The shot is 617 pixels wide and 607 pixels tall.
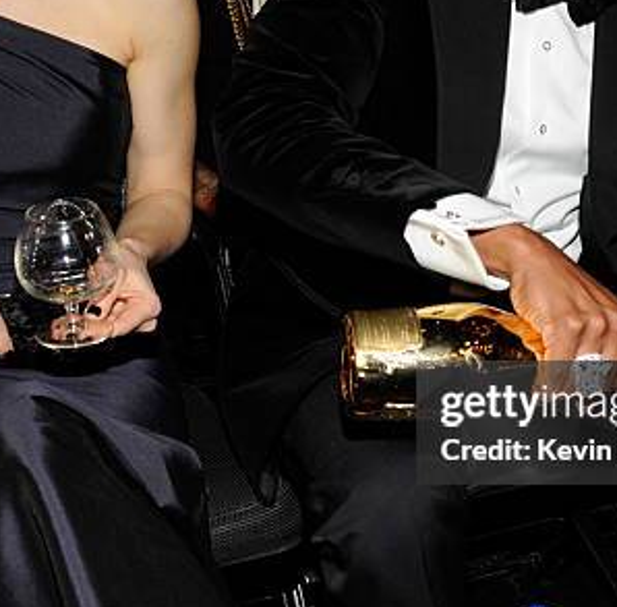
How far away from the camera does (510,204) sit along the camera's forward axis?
2.69 metres

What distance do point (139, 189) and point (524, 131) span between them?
2.13ft

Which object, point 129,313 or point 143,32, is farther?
point 143,32

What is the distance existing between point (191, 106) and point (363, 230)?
0.64 metres

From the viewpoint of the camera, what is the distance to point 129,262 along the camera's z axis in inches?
86.3

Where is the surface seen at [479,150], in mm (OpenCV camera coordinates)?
(280, -251, 2606)

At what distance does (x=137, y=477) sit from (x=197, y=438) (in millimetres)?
359

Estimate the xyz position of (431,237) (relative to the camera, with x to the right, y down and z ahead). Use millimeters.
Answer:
(161, -87, 2089)

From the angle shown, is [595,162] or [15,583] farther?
[595,162]

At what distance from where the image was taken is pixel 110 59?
2609 mm

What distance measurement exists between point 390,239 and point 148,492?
1.69 feet

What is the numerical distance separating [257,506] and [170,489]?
211 mm

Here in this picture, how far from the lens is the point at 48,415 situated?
2192 mm

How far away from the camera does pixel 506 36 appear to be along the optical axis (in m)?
2.59

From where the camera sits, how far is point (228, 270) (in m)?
3.17

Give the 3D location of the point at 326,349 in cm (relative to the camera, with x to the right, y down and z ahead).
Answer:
(3, 7, 255)

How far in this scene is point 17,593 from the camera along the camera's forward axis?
2.15 m

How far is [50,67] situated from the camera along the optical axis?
257cm

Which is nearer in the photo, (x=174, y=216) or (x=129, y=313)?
(x=129, y=313)

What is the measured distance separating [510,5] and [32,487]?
111 centimetres

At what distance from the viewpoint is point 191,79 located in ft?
8.77
